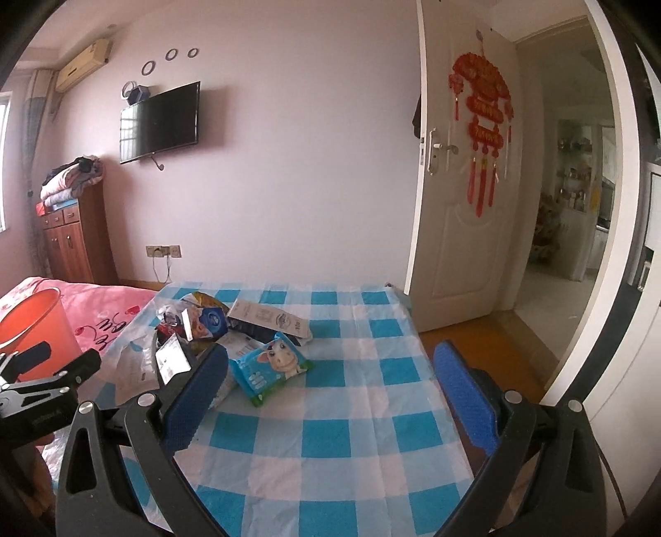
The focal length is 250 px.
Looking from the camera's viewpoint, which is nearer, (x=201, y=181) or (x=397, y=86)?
(x=397, y=86)

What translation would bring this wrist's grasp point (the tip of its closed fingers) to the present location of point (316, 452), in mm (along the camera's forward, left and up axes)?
(105, 20, -165)

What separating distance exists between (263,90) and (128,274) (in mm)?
1791

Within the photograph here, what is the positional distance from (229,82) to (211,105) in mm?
183

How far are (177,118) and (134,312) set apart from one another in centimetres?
124.0

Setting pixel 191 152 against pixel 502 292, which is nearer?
pixel 191 152

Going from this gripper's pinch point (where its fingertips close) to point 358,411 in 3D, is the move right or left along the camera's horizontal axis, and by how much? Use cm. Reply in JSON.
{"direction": "right", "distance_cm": 3.1}

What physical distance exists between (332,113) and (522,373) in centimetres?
181.4

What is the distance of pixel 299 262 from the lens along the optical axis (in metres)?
1.619

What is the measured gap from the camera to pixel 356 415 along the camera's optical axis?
285 mm

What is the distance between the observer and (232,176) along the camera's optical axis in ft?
4.560

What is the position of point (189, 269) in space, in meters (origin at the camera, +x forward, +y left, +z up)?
(1.641, 1.047, 0.029)

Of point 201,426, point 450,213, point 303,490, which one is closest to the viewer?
point 303,490

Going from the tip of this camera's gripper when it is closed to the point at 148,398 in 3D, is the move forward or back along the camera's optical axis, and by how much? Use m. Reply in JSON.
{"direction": "back", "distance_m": 0.070}

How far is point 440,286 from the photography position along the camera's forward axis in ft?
4.183

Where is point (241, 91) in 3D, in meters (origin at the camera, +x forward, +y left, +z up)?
(1.169, 0.554, 1.097)

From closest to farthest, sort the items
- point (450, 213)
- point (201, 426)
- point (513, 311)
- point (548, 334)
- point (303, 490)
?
point (303, 490) < point (201, 426) < point (450, 213) < point (548, 334) < point (513, 311)

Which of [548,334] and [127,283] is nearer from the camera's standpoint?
[548,334]

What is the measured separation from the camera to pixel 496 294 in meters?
1.468

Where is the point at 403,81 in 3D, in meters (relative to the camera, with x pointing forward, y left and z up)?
(1.137, -0.408, 1.126)

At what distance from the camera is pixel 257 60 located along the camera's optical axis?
1.084m

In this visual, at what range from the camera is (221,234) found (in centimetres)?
154.2

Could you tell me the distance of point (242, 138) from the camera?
129.6 cm

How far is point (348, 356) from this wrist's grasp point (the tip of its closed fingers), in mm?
276

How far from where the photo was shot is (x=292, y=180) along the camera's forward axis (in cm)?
140.9

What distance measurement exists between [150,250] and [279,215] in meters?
1.088

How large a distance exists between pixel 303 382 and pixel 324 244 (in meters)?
1.277
